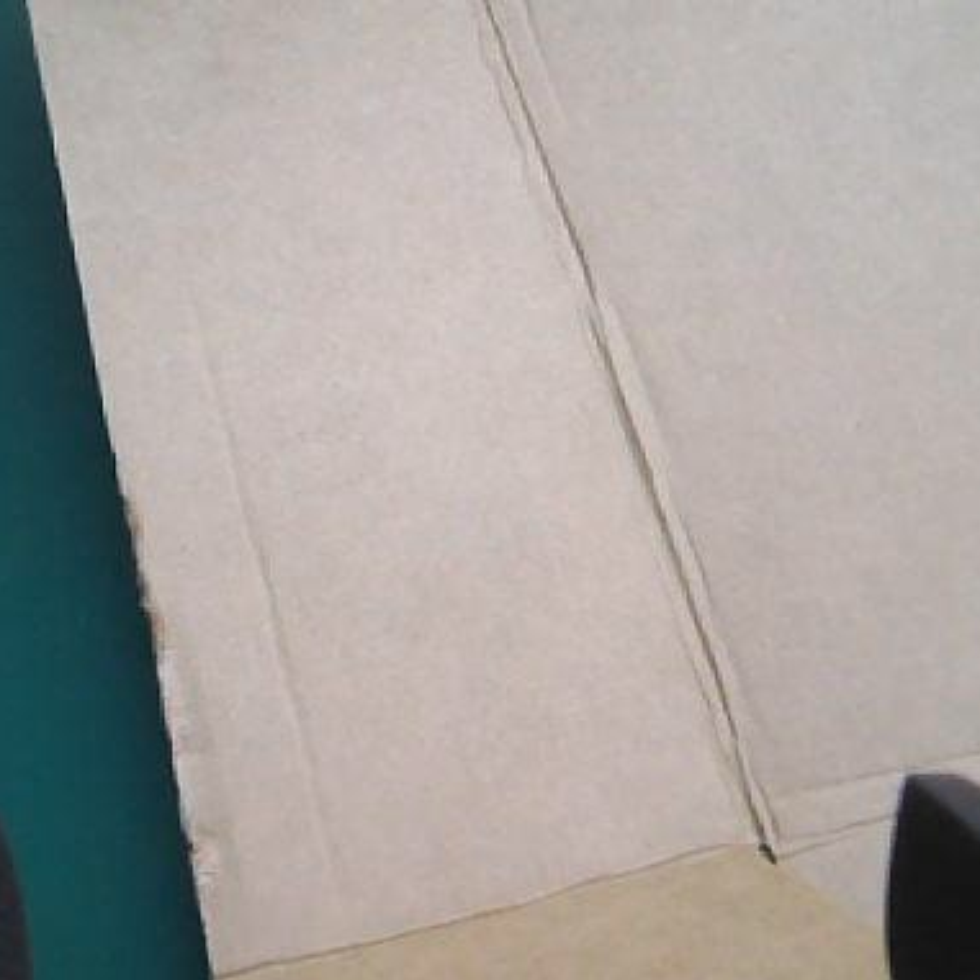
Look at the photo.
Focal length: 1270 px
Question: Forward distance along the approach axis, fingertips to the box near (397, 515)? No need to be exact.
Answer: Approximately 14 cm

